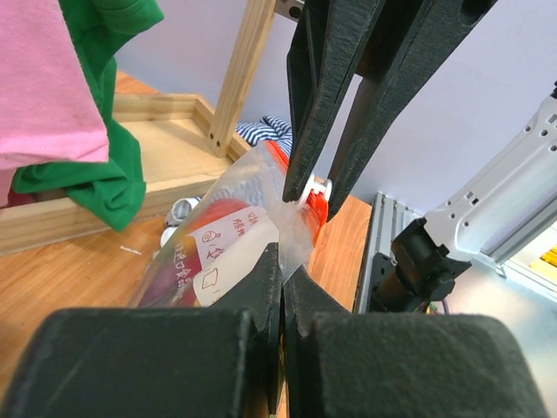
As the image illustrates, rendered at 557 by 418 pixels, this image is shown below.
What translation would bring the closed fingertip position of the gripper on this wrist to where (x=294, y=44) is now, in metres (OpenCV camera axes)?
(0.006, -0.093, 0.001)

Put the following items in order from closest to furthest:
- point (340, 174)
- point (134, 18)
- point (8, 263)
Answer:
point (340, 174), point (134, 18), point (8, 263)

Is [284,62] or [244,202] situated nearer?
[244,202]

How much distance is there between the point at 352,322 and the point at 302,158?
0.09 metres

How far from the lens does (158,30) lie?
71.5 centimetres

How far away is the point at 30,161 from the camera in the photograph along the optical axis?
0.683ft

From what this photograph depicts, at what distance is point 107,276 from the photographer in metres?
0.38

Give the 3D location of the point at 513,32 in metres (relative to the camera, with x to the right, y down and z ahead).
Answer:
(0.371, -0.290, 0.543)

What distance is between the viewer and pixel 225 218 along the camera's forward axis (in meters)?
0.19

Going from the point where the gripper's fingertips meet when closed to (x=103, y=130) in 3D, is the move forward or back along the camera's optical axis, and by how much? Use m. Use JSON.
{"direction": "forward", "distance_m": 0.070}

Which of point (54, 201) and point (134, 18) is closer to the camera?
point (134, 18)

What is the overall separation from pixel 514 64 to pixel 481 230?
366 millimetres

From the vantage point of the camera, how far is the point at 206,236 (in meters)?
0.19

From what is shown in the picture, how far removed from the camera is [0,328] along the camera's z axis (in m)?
0.31

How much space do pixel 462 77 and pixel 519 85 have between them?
0.09m

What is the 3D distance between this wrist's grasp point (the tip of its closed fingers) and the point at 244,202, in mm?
50

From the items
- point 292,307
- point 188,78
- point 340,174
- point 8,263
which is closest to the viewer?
point 292,307

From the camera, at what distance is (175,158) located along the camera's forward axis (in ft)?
1.87

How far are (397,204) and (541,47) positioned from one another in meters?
0.37

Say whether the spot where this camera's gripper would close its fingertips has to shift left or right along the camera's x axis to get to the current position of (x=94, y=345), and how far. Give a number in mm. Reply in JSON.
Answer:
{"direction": "left", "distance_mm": 17}

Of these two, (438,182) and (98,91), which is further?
(438,182)

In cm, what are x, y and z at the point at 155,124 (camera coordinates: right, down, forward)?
(-23.5, -16.1, 62.0)

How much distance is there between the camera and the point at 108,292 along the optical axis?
36.9cm

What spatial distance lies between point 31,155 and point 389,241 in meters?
0.57

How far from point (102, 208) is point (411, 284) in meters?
0.39

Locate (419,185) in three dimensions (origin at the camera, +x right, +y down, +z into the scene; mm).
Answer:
(292, -58, 732)

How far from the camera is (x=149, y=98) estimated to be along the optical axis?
591 mm
